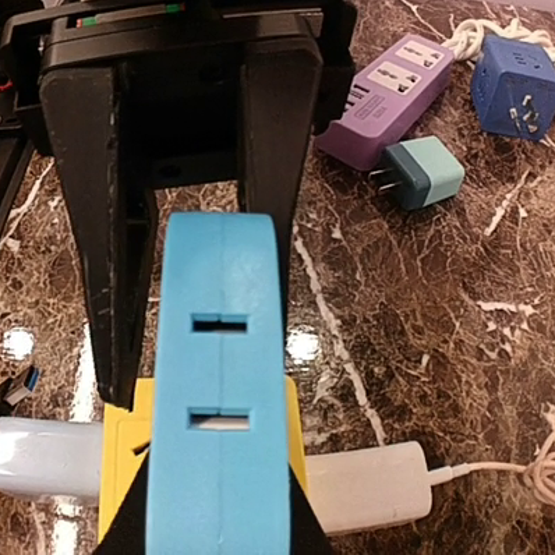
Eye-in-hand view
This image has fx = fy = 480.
After trading the spots of the teal plug near (420, 172) and the dark-blue cube plug near (516, 81), which way would the dark-blue cube plug near (516, 81) have moved in the picture, left or right? Answer: Left.
Which half of the photo could be discarded by mistake without losing the yellow block near (126, 428), right or left? Answer: Right.
Someone who gets it wrong says the dark-blue cube plug near (516, 81) is on which side of the gripper in the camera view, right or left? Answer: Left.
A sideways reach starts at the purple power strip and ends at the yellow block near (126, 428). Which image direction is that, left or right? Answer: Left.
Would a depth camera at this viewpoint give the dark-blue cube plug near (516, 81) a lesser depth reading than the yellow block near (126, 428)? Answer: No.
